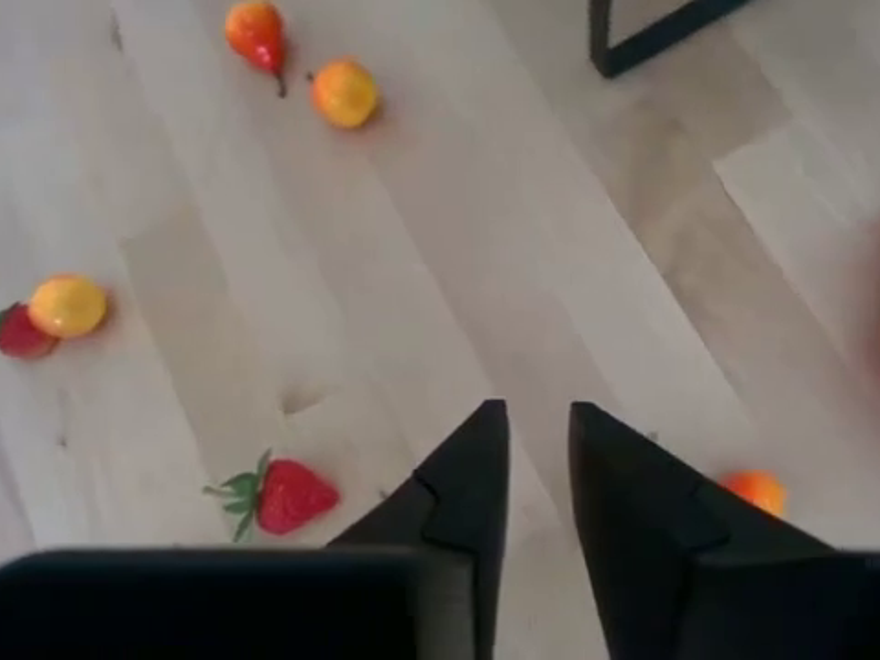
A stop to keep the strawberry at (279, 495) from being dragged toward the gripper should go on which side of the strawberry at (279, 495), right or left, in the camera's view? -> right
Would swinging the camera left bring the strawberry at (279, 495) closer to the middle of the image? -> yes
